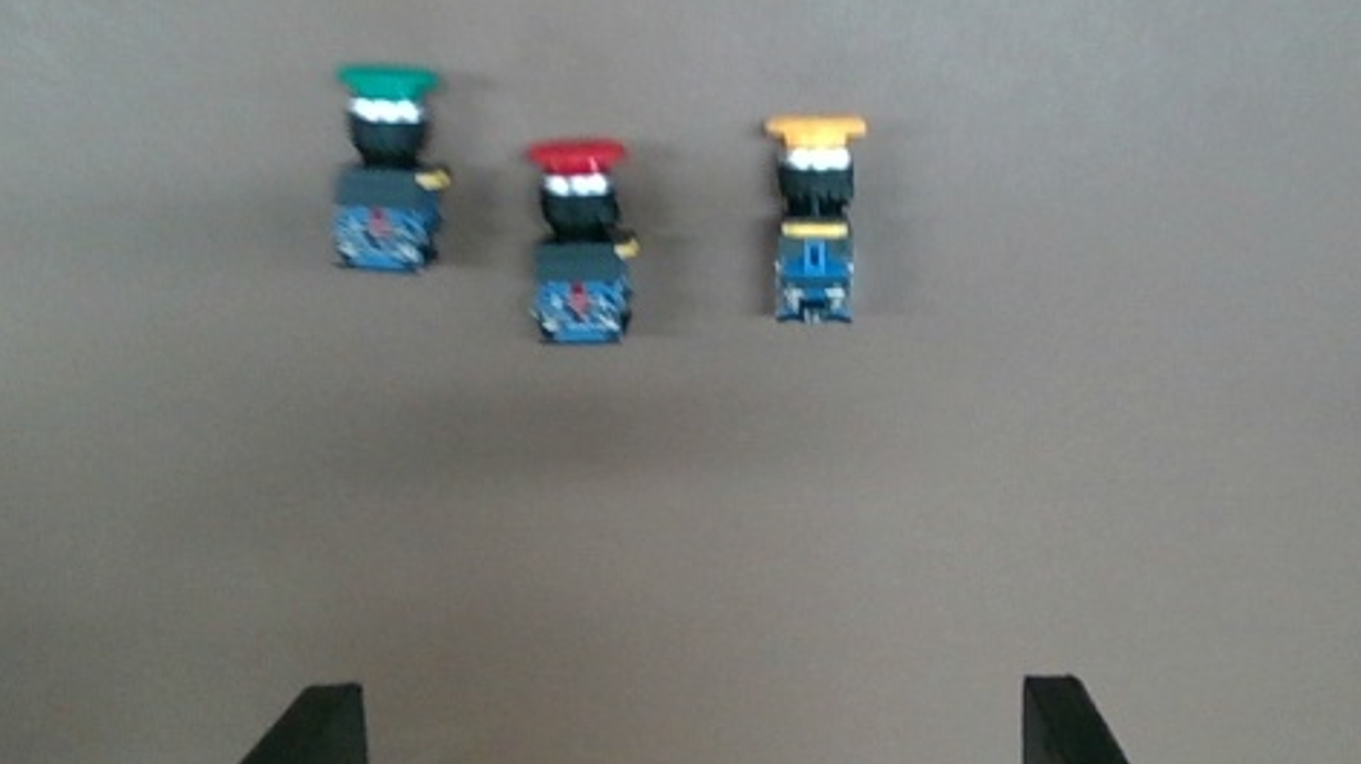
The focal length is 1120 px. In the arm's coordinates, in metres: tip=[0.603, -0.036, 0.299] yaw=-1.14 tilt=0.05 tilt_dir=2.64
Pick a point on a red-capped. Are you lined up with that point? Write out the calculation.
Red-capped: pixel (560, 157)
Going straight down, the gripper lands at: (763, 330)
Offset right in the image ≈ -0.075 m
Offset up in the image ≈ 0.073 m
Image right, in the arm's axes = (cos(yaw), sin(yaw)) = (cos(-1.14), sin(-1.14)) = (0.418, -0.909)
Image up, in the arm's axes = (-sin(yaw), cos(yaw)) = (0.909, 0.418)
Move = offset right × image right + offset up × image up = -0.075 × (0.418, -0.909) + 0.073 × (0.909, 0.418) = (0.035, 0.099) m
New position = tip + move = (0.603, -0.036) + (0.035, 0.099) = (0.638, 0.063) m
Distance to move = √(0.035² + 0.099²) = 0.105 m
Lined up (within 0.02 m)? 0.105 ≥ 0.02, so no
